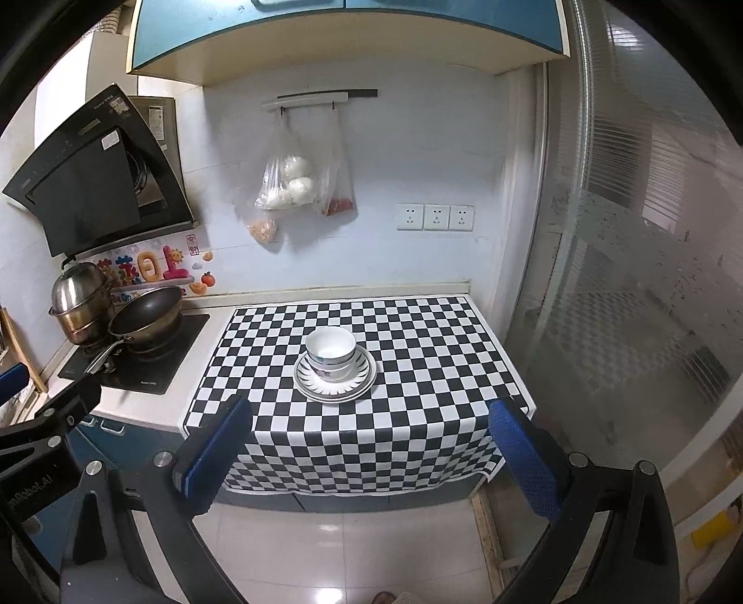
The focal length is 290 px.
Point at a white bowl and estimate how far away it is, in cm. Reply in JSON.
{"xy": [329, 344], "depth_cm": 64.8}
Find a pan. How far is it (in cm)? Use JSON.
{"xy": [140, 317], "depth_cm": 80.7}
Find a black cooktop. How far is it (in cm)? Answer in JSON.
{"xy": [140, 374], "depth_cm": 67.8}
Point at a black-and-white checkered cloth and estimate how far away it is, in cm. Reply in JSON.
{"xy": [416, 430], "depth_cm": 60.2}
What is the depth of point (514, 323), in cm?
94.8
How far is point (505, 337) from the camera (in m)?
1.010
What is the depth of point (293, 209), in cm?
86.0
